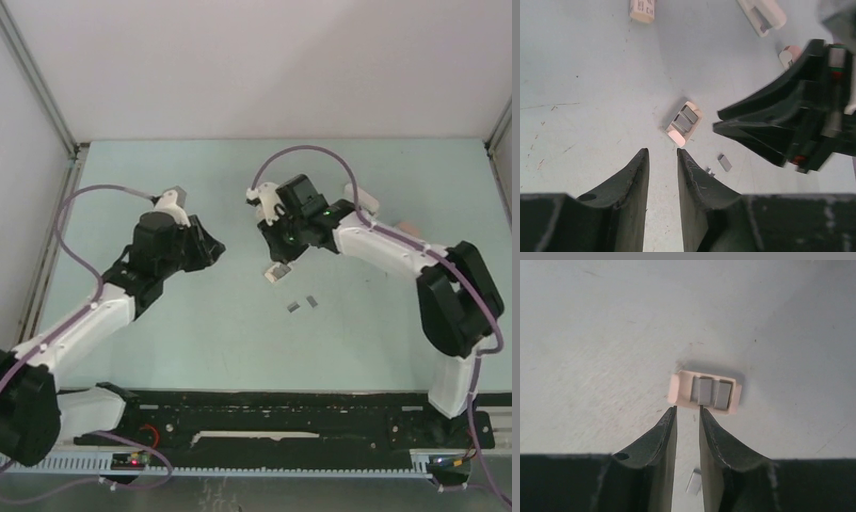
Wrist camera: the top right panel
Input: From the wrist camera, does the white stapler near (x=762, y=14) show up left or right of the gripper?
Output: right
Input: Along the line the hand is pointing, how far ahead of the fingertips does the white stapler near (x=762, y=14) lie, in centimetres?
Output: 33.9
